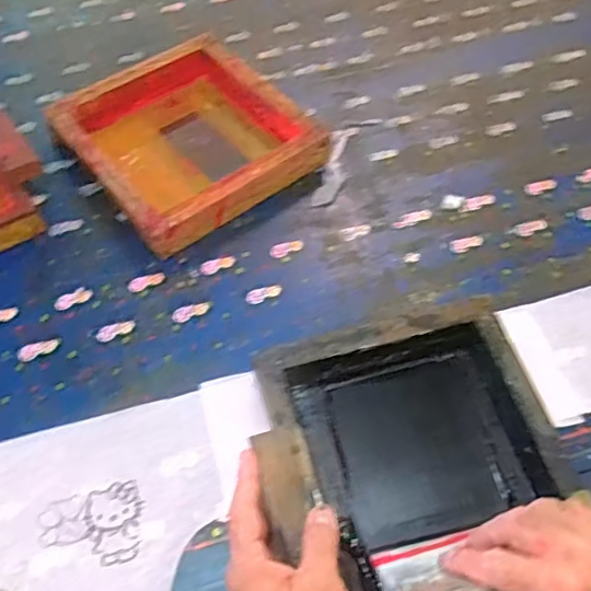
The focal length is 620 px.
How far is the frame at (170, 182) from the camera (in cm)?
74.4
